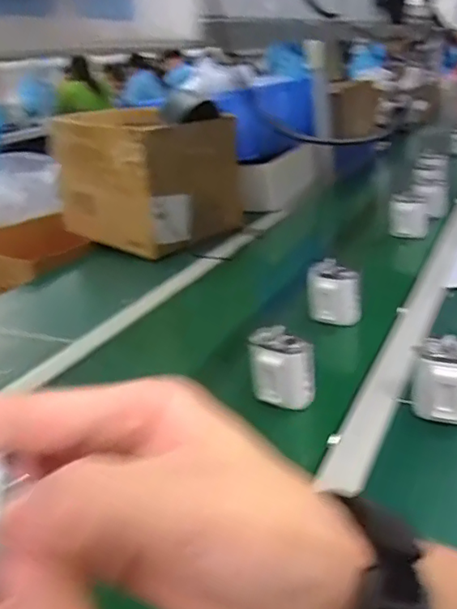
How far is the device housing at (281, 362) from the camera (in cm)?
65.2
